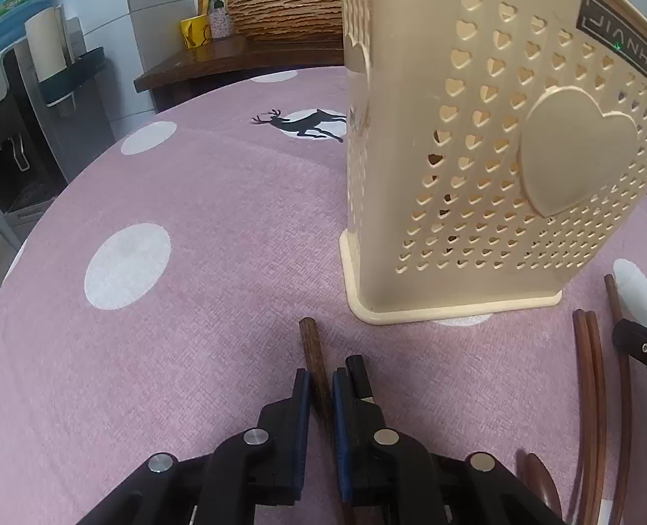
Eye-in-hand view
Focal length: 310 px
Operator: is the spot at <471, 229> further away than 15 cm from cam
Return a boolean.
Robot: false
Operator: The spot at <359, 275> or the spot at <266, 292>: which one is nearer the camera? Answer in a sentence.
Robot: Measured from the camera, the closer of the spot at <359, 275> and the spot at <266, 292> is the spot at <359, 275>.
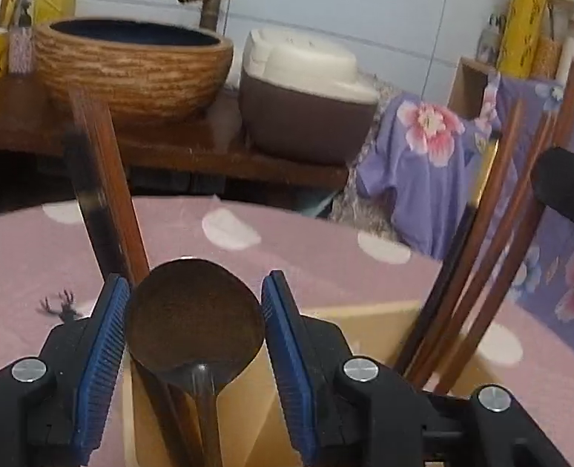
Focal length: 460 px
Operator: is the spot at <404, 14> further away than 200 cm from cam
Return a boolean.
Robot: false
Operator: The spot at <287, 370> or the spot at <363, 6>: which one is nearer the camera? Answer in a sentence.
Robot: Measured from the camera, the closer of the spot at <287, 370> and the spot at <363, 6> is the spot at <287, 370>.
